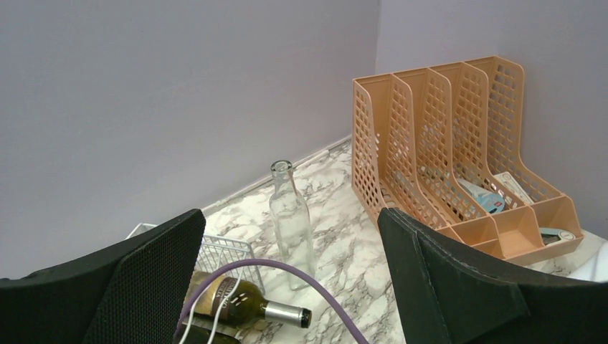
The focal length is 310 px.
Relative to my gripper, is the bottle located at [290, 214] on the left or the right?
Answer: Left
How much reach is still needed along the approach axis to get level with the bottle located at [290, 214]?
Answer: 16.9 centimetres
